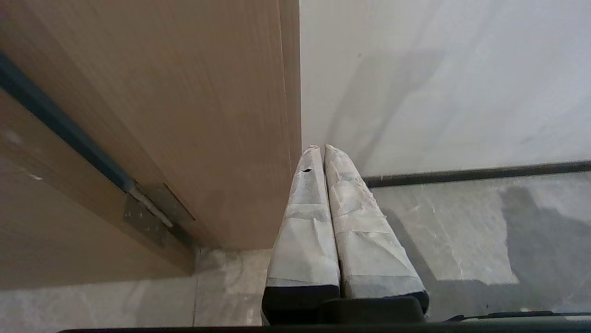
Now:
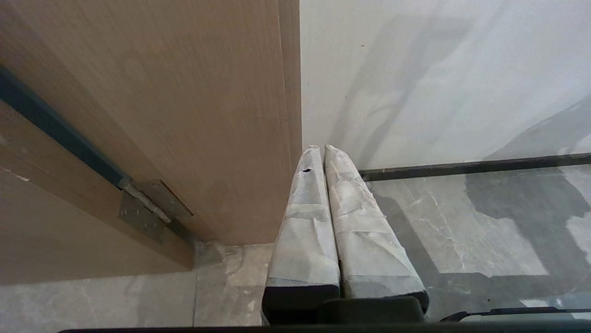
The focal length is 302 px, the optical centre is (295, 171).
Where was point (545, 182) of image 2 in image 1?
[540, 190]
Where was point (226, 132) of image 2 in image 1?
[229, 136]
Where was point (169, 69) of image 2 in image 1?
[177, 75]
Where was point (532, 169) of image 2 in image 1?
[528, 177]
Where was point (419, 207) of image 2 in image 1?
[416, 214]
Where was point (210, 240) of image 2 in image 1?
[210, 246]
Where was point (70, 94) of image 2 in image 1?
[83, 98]
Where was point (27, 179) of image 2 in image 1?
[39, 178]
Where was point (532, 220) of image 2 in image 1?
[528, 227]
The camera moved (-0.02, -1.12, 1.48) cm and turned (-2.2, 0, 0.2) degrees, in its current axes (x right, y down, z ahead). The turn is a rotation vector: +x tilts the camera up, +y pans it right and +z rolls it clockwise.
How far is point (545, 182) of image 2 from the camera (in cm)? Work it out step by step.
Match in image 1: (540, 190)
Lens distortion: small
Without the rotation = (540, 190) rotated by (2.2, 0, -0.2) degrees = (540, 178)
Disparity in x = 540 - 545 = -5 px, too small to triangulate
Depth by eye ≈ 81.2 cm
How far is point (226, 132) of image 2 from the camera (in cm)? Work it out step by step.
Match in image 1: (229, 136)
Lens distortion: small
Without the rotation = (229, 136) rotated by (2.2, 0, -0.2) degrees = (229, 124)
Disparity in y = 124 - 132 = -8 px, too small to triangulate
Depth by eye ≈ 34.2 cm
